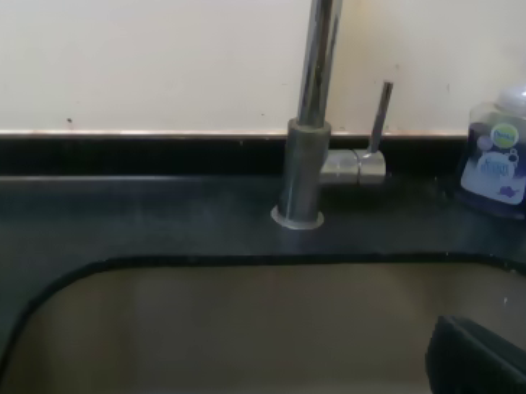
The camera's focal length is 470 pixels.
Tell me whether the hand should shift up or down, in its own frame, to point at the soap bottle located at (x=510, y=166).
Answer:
down
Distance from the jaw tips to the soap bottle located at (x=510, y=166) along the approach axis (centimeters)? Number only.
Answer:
31.7
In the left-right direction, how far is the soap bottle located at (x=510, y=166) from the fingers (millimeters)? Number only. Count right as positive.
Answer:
+285
